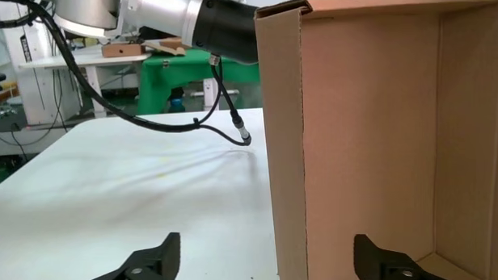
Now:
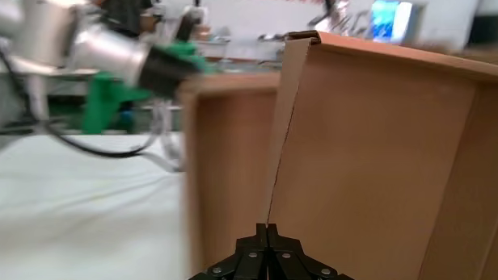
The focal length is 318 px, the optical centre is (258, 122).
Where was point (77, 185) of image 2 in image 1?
[139, 163]
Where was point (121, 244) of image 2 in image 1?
[193, 222]
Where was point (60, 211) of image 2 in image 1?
[125, 189]
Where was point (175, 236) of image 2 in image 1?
[251, 211]
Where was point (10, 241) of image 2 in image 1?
[78, 221]
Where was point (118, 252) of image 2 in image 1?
[191, 231]
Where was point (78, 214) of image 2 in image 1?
[143, 192]
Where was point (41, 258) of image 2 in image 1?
[111, 238]
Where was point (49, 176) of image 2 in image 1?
[111, 156]
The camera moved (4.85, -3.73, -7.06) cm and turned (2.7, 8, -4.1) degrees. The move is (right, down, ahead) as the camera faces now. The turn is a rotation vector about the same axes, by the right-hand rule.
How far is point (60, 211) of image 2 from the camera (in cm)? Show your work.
Match in image 1: (125, 189)
Lens distortion: small
With the camera's turn undone = (125, 189) rotated by (-2.7, -8, 4.1) degrees = (62, 198)
Shift in y = 198 - 211 = -13 px
Pixels from centre = 198 - 122 = 76 px
Depth = (focal length * move down - pixels from centre * move ahead) / shift = (318 * (-3.73) - 76 * (-7.06)) / (-13) = (-1186.14 - (-536.56)) / (-13) = -649.58 / (-13) = 50.0 cm
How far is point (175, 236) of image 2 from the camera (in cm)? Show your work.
Match in image 1: (251, 211)
Lens distortion: small
With the camera's turn undone = (251, 211) rotated by (-2.7, -8, 4.1) degrees = (199, 226)
Shift in x = 199 - 175 = 24 px
Pixels from centre = 199 - 258 = -59 px
Depth = (focal length * move right - pixels from centre * move ahead) / shift = (318 * 4.85 - (-59) * (-7.06)) / 24 = (1542.3 - 416.54) / 24 = 1125.76 / 24 = 46.9 cm
